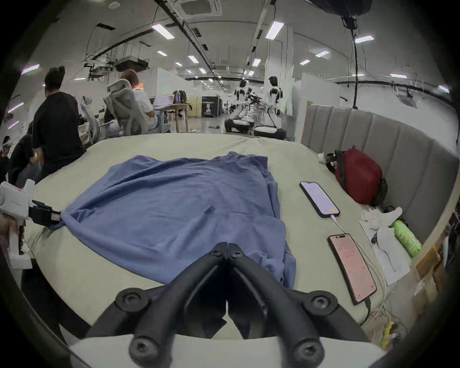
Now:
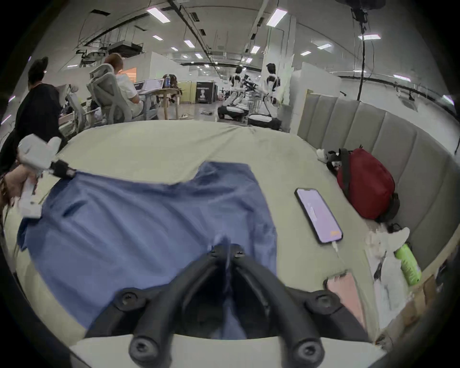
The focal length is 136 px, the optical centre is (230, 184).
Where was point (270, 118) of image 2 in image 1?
[275, 129]
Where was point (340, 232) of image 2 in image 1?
[337, 209]
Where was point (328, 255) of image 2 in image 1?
[329, 224]
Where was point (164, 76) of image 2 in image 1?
[175, 92]
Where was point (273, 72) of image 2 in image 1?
[275, 84]
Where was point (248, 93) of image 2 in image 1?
[253, 106]
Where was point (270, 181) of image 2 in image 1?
[280, 177]
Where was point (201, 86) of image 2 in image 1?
[206, 100]
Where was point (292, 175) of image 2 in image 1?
[297, 173]
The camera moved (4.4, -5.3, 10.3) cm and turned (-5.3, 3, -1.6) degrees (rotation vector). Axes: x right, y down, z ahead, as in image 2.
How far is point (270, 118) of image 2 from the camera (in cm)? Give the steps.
In image 1: (275, 129)
Lens distortion: too large to triangulate
Depth by eye ≈ 257.4 cm
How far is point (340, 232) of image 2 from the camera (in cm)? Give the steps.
In image 1: (337, 209)
Lens distortion: too large to triangulate
Depth by eye ≈ 22.6 cm
